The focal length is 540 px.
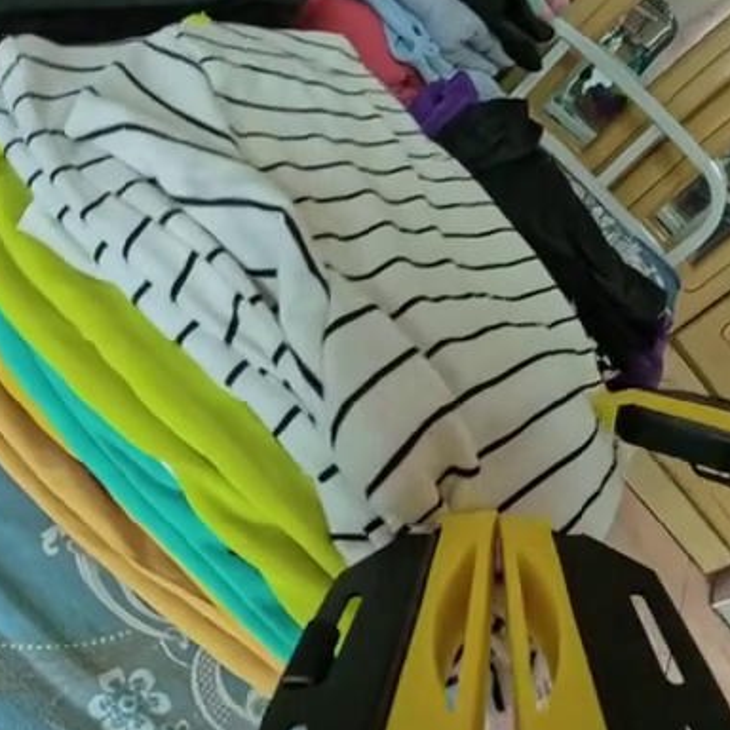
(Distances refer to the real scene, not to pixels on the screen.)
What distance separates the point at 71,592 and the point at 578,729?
1.001 feet

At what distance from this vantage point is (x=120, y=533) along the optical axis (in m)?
0.28

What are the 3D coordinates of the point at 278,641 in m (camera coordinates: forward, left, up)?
(0.232, 0.046, -0.127)

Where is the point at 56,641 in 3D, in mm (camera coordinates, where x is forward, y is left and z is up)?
(253, 183, -135)

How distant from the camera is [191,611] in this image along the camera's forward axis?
27.4cm

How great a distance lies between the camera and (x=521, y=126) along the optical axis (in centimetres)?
69.3

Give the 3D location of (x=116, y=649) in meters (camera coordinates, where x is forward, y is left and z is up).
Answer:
(0.264, 0.150, -0.146)

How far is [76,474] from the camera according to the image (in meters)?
0.29

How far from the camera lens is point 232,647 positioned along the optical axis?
10.60 inches

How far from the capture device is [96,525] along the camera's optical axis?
0.28 metres

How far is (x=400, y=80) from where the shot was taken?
2.522 ft

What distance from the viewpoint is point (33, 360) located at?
266 millimetres

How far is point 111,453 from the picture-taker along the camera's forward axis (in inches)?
10.30

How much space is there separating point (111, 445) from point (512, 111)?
659 millimetres
